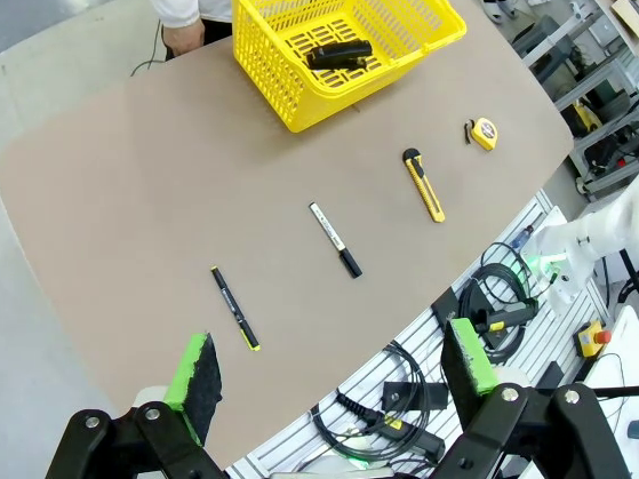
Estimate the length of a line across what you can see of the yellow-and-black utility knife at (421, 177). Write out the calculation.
Real size ≈ 14.5 cm
Endpoints: (407, 149), (443, 220)
Apparent size = sqrt((443 - 407)^2 + (220 - 149)^2) = 80 px
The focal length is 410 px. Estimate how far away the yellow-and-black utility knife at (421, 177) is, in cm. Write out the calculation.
Distance = focal length * real size / apparent size = 410 * 14.5 / 80 = 74.3 cm
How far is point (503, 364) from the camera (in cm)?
83.5
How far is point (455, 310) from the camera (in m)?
0.826
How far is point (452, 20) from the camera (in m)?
0.634
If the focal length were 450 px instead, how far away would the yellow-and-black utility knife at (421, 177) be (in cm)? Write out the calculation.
Distance = focal length * real size / apparent size = 450 * 14.5 / 80 = 81.6 cm
